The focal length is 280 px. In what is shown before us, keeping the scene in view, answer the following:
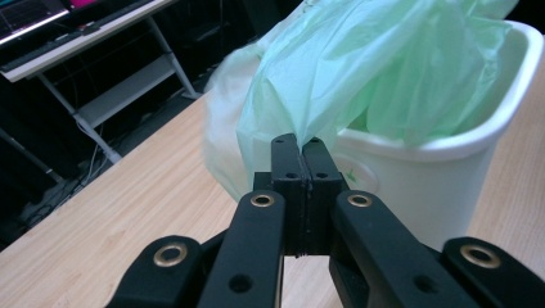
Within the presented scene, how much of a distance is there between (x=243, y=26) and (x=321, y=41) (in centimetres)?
232.2

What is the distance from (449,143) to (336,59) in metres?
0.061

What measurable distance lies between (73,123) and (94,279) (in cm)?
190.6

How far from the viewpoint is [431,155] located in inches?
4.79

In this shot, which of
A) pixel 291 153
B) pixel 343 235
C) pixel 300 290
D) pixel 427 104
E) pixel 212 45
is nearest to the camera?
pixel 343 235

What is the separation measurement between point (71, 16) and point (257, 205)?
207.3 cm

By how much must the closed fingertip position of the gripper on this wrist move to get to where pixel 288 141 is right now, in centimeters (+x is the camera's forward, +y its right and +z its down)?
(0.0, -0.3, -1.3)

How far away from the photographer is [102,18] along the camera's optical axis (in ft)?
5.536

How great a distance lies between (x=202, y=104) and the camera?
0.589m

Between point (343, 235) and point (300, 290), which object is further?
point (300, 290)

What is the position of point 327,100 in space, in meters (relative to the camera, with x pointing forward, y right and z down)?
(0.121, 0.023, -0.023)

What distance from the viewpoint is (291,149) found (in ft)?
0.337

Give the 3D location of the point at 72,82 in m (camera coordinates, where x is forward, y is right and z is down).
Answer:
(1.743, -1.261, -0.452)

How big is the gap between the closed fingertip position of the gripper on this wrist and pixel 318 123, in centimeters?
2.4

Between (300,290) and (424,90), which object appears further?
(300,290)

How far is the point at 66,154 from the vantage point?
189.3 centimetres

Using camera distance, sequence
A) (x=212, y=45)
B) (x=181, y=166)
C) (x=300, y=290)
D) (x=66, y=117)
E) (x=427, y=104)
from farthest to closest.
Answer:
(x=212, y=45)
(x=66, y=117)
(x=181, y=166)
(x=300, y=290)
(x=427, y=104)

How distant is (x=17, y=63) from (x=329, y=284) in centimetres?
182.6

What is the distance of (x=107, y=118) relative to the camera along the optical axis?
1.880 m

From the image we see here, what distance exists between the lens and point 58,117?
177.9 centimetres

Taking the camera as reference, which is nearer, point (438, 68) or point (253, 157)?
point (438, 68)

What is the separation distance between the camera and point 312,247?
3.48 inches

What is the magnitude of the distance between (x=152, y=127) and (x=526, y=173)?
2.162 m

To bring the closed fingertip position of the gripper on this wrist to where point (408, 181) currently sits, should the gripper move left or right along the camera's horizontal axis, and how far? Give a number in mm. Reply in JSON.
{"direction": "right", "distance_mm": 54}

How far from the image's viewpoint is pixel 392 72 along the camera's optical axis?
4.69 inches

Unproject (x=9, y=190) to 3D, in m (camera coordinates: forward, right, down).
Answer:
(1.751, -1.662, 0.229)

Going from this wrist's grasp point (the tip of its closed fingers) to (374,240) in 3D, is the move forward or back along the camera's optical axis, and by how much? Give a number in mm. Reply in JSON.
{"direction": "back", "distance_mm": 54}
